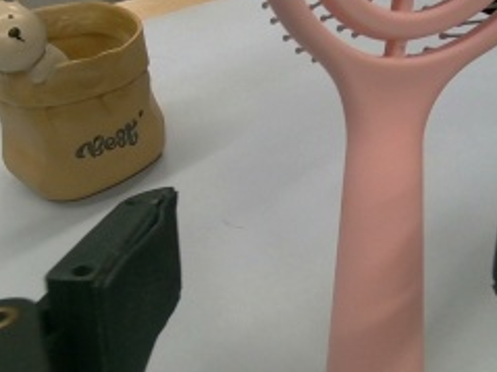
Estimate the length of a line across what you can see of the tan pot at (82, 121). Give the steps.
Actual span ≈ 10.1 cm
Edge pixels: (48, 6), (100, 190)
Apparent span = sqrt((100 - 48)^2 + (190 - 6)^2) = 191 px
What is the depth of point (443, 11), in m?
0.10
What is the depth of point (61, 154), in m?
0.21
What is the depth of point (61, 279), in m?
0.06
